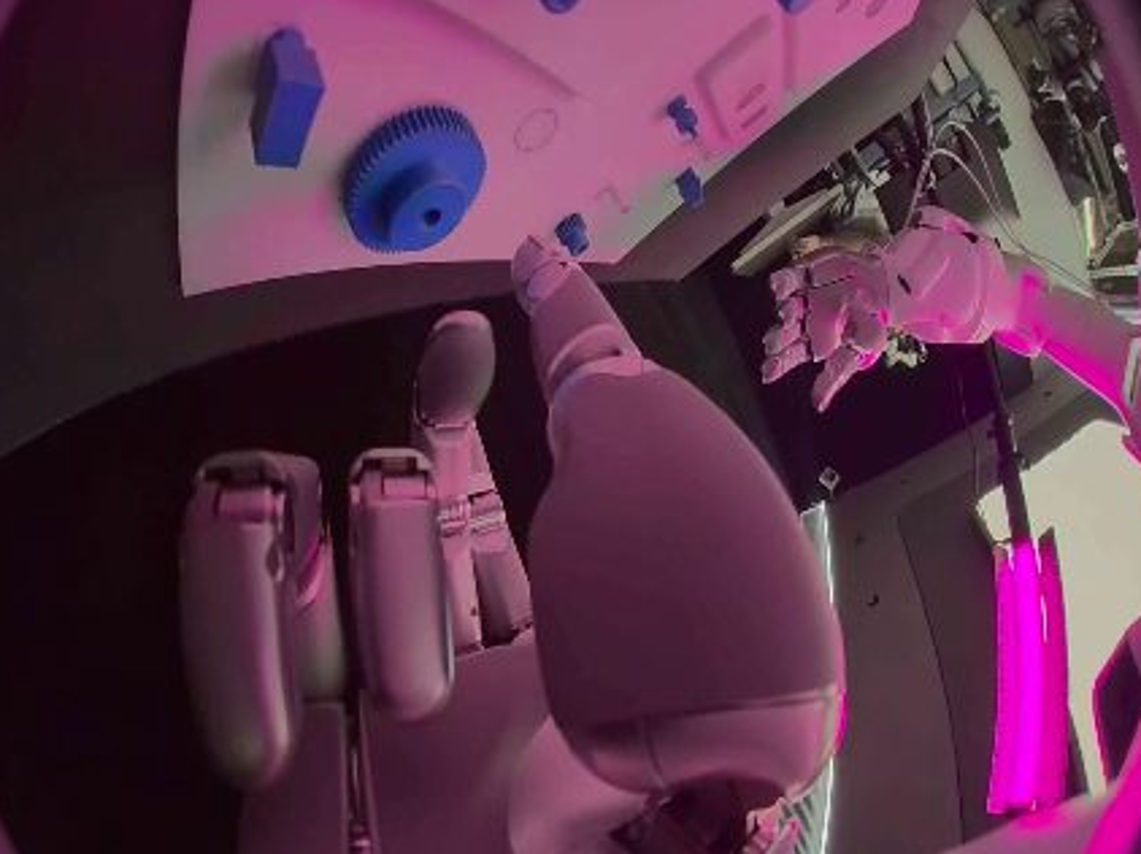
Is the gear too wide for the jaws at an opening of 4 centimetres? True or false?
True.
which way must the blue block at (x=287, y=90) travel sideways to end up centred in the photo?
Right.
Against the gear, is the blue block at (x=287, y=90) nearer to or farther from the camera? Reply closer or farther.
Closer.
